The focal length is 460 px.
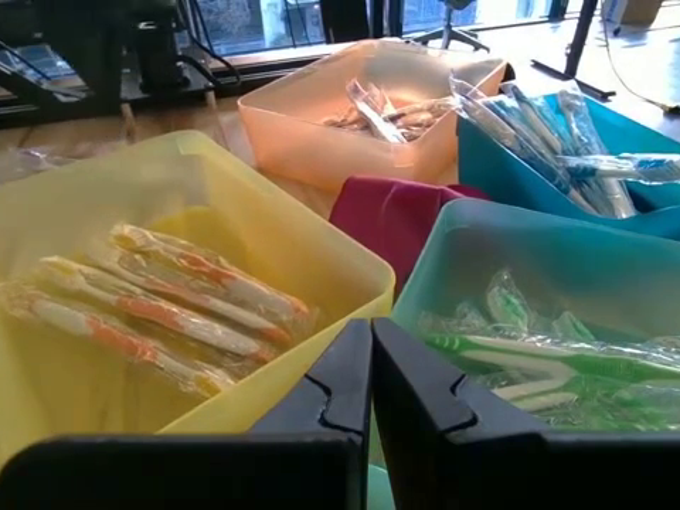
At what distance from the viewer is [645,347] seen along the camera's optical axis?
0.716 feet

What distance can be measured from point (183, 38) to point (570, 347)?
584mm

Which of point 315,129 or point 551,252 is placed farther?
point 315,129

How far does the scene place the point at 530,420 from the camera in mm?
62

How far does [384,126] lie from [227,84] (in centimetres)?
26.9

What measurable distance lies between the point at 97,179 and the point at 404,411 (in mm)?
365

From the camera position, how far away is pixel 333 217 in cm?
34.8

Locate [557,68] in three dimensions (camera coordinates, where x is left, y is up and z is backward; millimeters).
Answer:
(-1464, 1255, -3097)

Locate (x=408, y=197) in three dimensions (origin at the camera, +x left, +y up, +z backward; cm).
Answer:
(-4.6, 3.9, -31.1)

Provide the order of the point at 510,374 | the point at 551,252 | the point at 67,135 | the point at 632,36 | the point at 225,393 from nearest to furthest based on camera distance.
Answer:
the point at 225,393, the point at 510,374, the point at 551,252, the point at 67,135, the point at 632,36

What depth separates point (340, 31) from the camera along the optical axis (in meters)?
3.137

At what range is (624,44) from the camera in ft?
11.504

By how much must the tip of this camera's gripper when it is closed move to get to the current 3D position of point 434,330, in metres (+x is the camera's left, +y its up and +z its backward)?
(-0.046, -0.026, -0.161)

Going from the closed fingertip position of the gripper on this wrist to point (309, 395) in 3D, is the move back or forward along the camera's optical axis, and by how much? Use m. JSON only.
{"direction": "back", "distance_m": 0.042}

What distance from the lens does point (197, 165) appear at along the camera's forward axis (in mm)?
403

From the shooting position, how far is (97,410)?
0.813 feet

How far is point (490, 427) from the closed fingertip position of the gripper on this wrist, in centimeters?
5.1

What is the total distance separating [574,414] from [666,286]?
10.8cm

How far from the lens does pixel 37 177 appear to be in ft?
1.081

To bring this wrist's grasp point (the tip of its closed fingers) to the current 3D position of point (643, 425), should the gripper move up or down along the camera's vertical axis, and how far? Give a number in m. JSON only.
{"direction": "down", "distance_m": 0.056}

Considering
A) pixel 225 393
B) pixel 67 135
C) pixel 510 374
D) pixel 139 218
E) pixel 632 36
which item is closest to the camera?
pixel 225 393

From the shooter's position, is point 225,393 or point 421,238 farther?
point 421,238

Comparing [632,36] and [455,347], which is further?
[632,36]

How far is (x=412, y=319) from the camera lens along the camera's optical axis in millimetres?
253

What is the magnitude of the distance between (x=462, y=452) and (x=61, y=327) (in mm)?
301

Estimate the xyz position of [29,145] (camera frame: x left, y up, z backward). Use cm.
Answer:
(36.1, 12.7, -52.2)
